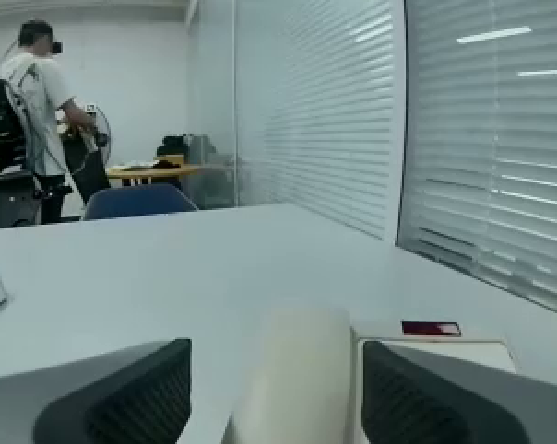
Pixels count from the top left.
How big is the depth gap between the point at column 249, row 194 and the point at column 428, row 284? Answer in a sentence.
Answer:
Along the optical axis, the point at column 249, row 194 is offset behind the point at column 428, row 284 by 0.991 m.
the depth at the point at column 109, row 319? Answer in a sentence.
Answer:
As far as I can tell, the point at column 109, row 319 is 0.290 m from the camera.
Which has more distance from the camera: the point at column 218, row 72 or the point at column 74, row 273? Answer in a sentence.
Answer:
Ranking the point at column 74, row 273 and the point at column 218, row 72 by depth, the farther comes out as the point at column 218, row 72.
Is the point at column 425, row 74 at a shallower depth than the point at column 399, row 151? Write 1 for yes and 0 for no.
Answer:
1
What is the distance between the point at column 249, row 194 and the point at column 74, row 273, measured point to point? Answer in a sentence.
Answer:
The point at column 74, row 273 lies at a distance from the point at column 249, row 194 of about 1.009 m.
